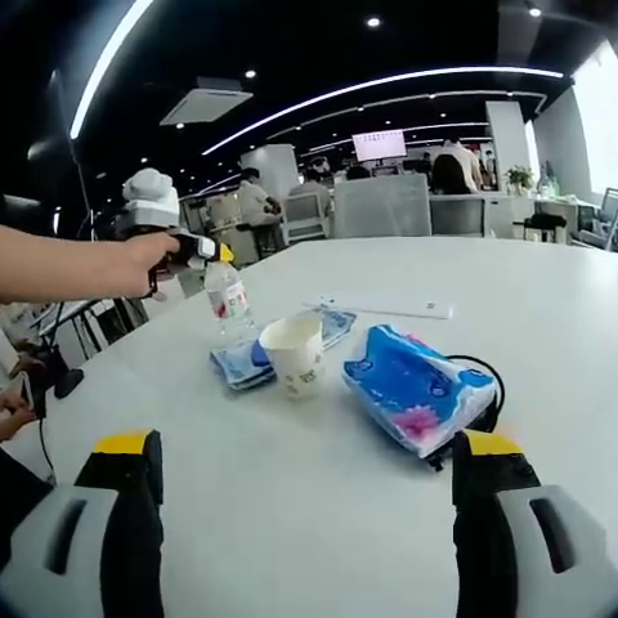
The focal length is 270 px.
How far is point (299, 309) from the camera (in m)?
0.581
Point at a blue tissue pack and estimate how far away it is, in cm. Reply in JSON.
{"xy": [422, 395], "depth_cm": 21.5}
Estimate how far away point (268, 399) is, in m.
0.341
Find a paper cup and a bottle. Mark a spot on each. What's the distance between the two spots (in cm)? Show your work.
Paper cup: at (299, 379), depth ≈ 30.4 cm
Bottle: at (222, 280), depth ≈ 41.9 cm
Gap in the image plane ≈ 17.8 cm
Depth gap = 41.9 - 30.4 = 11.5 cm
Total distance = √(gap in the image plane² + depth gap²) = √(17.8² + 11.5²) = 21.2 cm
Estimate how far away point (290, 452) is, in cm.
25.6
